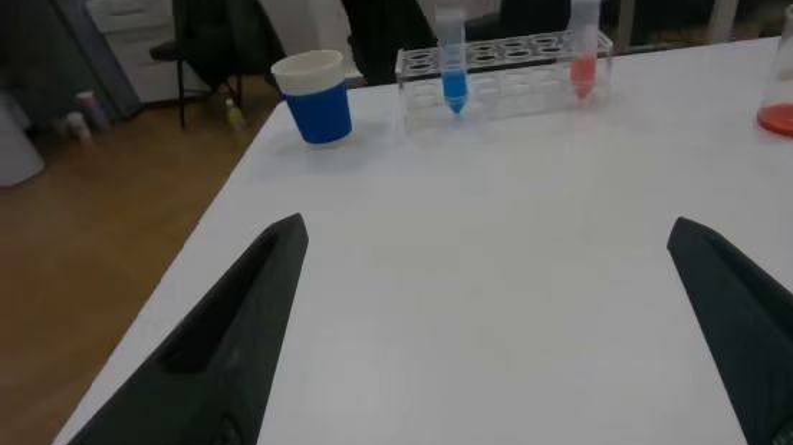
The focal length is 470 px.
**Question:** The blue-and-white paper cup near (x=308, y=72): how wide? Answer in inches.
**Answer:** 2.5

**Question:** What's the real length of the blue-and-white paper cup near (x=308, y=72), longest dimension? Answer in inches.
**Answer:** 4.0

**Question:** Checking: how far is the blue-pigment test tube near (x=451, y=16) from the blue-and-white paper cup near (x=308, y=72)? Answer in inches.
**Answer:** 6.3

